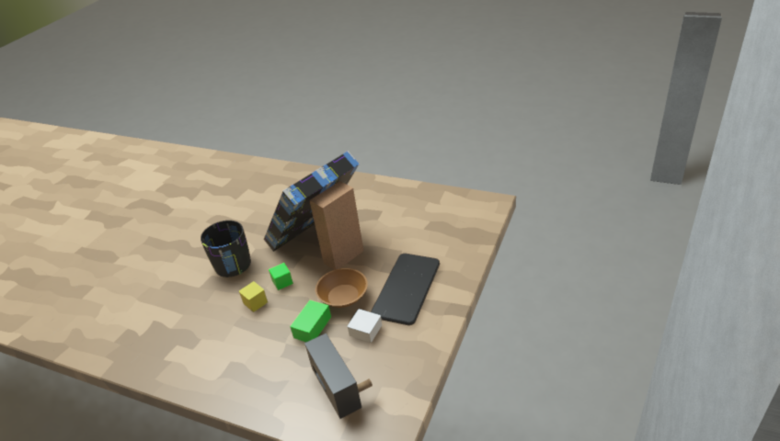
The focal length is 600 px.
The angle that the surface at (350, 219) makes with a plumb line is 0°.
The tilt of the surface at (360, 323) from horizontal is 0°.
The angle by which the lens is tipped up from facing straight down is 52°.
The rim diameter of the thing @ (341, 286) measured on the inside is 7.9 centimetres.
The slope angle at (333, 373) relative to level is 0°.
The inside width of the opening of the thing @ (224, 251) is 7.1 centimetres.
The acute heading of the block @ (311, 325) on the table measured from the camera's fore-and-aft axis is 30°.
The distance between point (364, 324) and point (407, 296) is 9.3 centimetres.
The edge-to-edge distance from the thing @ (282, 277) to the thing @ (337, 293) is 5.5 centimetres.
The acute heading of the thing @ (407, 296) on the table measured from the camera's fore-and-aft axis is 25°.
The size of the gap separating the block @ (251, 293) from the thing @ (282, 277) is 2.6 centimetres.
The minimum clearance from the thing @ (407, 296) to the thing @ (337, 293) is 2.2 centimetres.
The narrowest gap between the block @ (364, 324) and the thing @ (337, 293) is 1.5 centimetres.
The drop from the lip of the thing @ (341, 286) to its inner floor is 2.1 centimetres.
